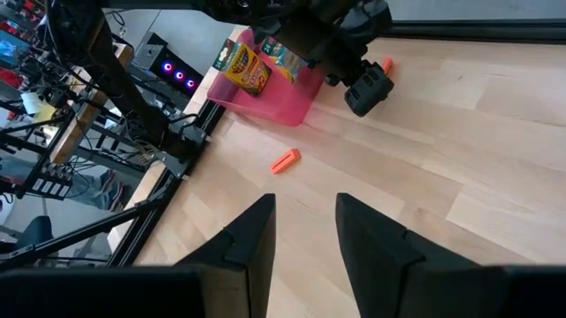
Between the spot at x=294, y=199 and the spot at x=97, y=151, the more distant from the lens is the spot at x=97, y=151.
The vector from the spot at x=432, y=73 to the spot at x=97, y=151 has a length of 188.6 cm.
In this image, the depth of the spot at x=48, y=97 is roughly 142.9 cm.
Along the camera's viewing axis, the spot at x=386, y=18 is 35.1 cm out.
Between the spot at x=340, y=132 and the spot at x=440, y=147, the more distant from the lens is the spot at x=340, y=132.
